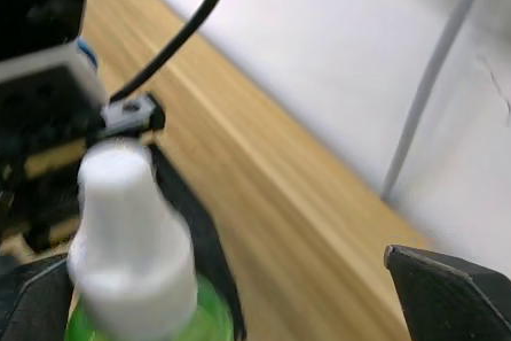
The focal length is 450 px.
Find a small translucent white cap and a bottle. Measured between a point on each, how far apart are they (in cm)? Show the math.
Small translucent white cap: pixel (132, 256), depth ~ 8.3 cm
Bottle: pixel (149, 328), depth ~ 9.1 cm
Offset in the image plane ~ 1.5 cm
Depth offset = 9.1 - 8.3 = 0.8 cm
Straight-line distance = sqrt(offset in the image plane**2 + depth offset**2) = sqrt(1.5**2 + 0.8**2) = 1.7 cm
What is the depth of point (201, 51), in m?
0.43
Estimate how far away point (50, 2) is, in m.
0.12
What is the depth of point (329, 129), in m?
0.35
